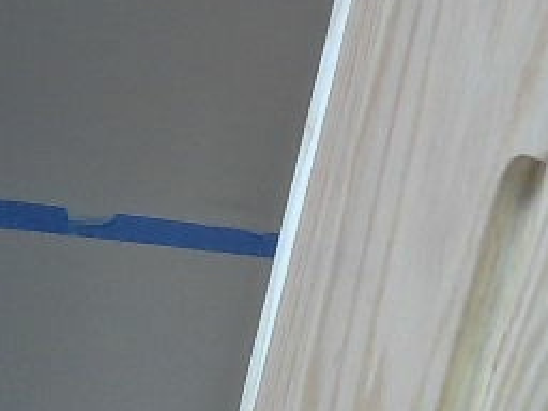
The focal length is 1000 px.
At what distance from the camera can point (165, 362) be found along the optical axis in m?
0.370

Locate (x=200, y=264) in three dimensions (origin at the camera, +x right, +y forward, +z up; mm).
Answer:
(-27, 365, -21)

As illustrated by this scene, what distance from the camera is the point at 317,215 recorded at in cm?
34.0

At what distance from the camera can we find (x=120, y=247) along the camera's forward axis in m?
0.355

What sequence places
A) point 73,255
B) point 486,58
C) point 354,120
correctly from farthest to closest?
point 73,255, point 354,120, point 486,58

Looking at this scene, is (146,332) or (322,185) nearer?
(322,185)

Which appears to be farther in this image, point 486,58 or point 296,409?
point 296,409

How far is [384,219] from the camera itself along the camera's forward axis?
11.32 inches

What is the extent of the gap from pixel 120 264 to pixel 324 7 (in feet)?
0.381

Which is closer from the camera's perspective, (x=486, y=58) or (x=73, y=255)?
(x=486, y=58)

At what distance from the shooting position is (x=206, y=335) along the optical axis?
0.372 m

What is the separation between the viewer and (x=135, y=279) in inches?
14.13

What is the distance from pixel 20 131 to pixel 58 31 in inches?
1.40

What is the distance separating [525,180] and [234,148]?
0.154m

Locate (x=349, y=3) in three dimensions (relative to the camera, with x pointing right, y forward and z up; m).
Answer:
(0.026, 0.344, 0.070)

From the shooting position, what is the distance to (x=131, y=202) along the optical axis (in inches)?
13.86

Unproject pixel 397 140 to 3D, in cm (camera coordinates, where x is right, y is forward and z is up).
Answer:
(3.6, 28.8, 1.9)

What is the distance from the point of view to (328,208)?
0.330 m

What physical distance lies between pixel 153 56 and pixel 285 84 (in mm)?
49

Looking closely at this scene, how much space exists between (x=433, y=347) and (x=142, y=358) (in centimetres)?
14.8

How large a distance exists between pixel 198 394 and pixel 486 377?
0.564 ft

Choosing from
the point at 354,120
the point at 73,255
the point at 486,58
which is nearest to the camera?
the point at 486,58

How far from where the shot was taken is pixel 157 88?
34.6 cm
